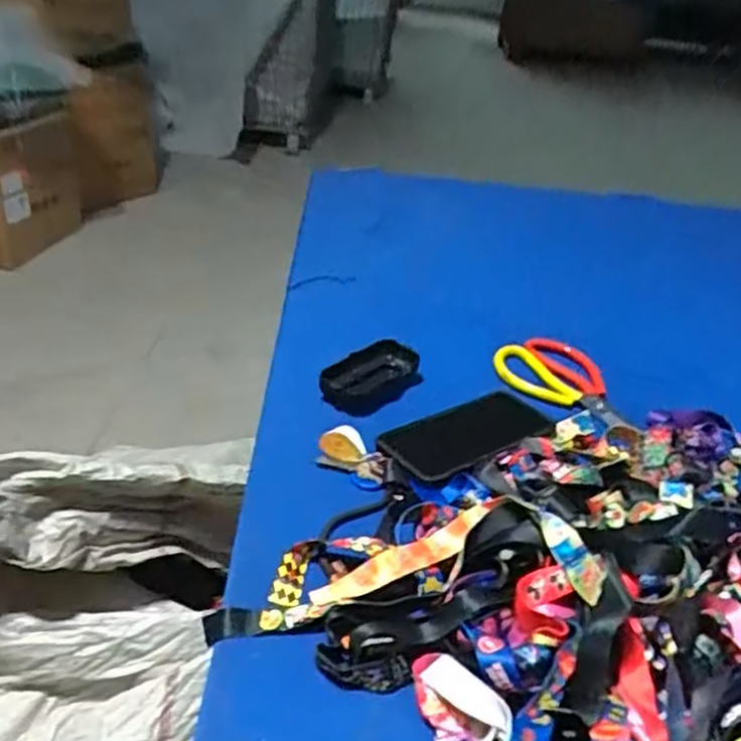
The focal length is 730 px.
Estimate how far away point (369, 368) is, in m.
0.705
